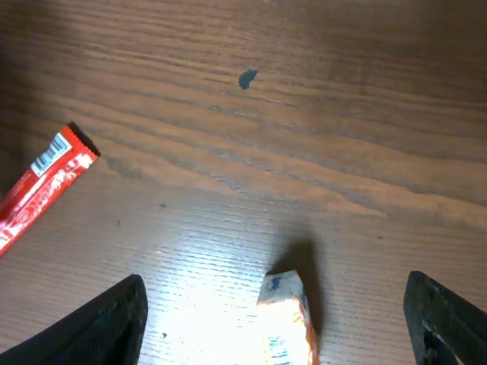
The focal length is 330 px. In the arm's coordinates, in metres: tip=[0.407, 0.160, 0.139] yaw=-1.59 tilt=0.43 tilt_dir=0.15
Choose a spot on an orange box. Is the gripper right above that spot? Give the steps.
Orange box: at (289, 321)
Where the gripper would land: (286, 229)
Error right in the image ≈ 0.003 m
Error up in the image ≈ -0.046 m
Image right, in the arm's axes = (cos(yaw), sin(yaw)) = (cos(-1.59), sin(-1.59)) = (-0.019, -1.000)
Image up, in the arm's axes = (-sin(yaw), cos(yaw)) = (1.000, -0.019)
Move = error right · image right + error up · image up = 0.003 · (-0.019, -1.000) + (-0.046) · (1.000, -0.019) = (-0.046, -0.002) m
Target = tip + move = (0.407, 0.160) + (-0.046, -0.002) = (0.361, 0.158) m
Distance to move = √((-0.046)² + (-0.002)²) = 0.046 m
Lined up (within 0.02 m)? 0.046 ≥ 0.02, so no
